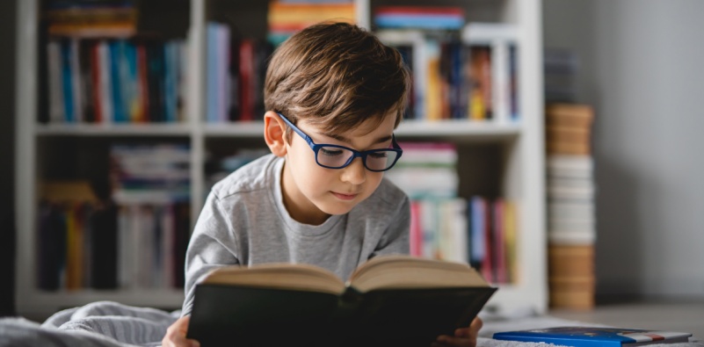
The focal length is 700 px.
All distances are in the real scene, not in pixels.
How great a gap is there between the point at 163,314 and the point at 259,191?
1.21ft

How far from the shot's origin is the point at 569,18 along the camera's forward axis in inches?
93.9

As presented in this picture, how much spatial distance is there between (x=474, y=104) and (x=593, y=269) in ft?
2.35

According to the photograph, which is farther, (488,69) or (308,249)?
(488,69)

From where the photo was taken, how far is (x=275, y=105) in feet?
3.59

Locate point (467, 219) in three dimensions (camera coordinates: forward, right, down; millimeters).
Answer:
(2041, 336, 133)

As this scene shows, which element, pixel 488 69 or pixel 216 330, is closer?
pixel 216 330

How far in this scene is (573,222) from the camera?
2033 mm

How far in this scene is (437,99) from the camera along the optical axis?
6.75ft

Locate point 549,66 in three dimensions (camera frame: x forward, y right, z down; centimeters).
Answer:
(217, 61, -33)

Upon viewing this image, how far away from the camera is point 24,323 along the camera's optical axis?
0.75 m

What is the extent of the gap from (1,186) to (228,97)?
821 millimetres

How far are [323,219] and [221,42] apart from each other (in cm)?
99

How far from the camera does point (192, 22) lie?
2031mm

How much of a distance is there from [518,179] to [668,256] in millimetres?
703

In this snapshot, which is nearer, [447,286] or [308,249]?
[447,286]

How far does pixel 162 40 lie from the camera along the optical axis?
2.09 metres

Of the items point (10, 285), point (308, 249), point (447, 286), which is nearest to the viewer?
point (447, 286)

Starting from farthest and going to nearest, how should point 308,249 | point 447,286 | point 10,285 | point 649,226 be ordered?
point 649,226
point 10,285
point 308,249
point 447,286

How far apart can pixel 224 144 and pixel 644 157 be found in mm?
1414

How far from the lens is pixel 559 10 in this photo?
2381mm

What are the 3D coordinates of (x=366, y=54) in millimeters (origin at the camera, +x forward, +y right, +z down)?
(1027, 21, -174)

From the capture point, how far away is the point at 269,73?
1.15m
